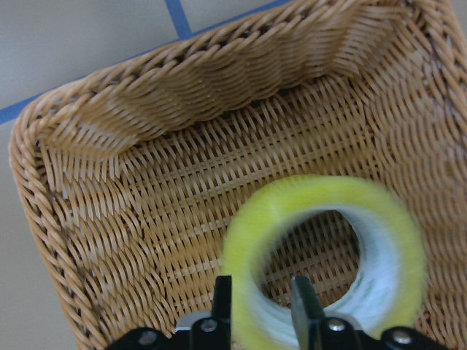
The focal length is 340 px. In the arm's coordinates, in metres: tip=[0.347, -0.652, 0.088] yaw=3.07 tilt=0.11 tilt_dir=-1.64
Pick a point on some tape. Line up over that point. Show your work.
Tape: pixel (383, 298)
Spot straight below the gripper: (257, 275)
Offset right in the image ≈ 0.078 m
Offset up in the image ≈ -0.019 m
Image right, in the arm's axes = (cos(yaw), sin(yaw)) = (cos(3.07), sin(3.07)) = (-0.997, 0.072)
Image up, in the arm's axes = (-sin(yaw), cos(yaw)) = (-0.072, -0.997)
Move = offset right × image right + offset up × image up = 0.078 × (-0.997, 0.072) + (-0.019) × (-0.072, -0.997) = (-0.076, 0.025) m
Target = tip + move = (0.347, -0.652) + (-0.076, 0.025) = (0.271, -0.627) m
Length of the move = √((-0.076)² + 0.025²) = 0.080 m
Lined up before the move (within 0.02 m)? 0.080 ≥ 0.02, so no
